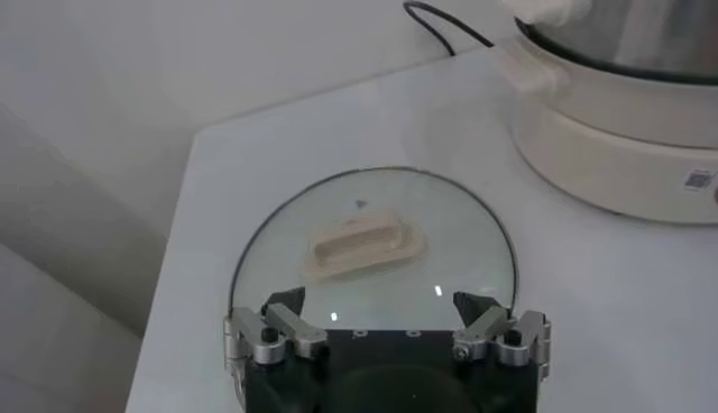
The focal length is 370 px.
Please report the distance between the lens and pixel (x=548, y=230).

354 mm

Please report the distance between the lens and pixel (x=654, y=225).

334 mm

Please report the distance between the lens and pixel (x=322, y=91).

608 mm

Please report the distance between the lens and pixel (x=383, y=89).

583 mm

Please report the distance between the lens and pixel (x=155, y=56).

522 mm

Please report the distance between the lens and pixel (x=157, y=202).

675 mm

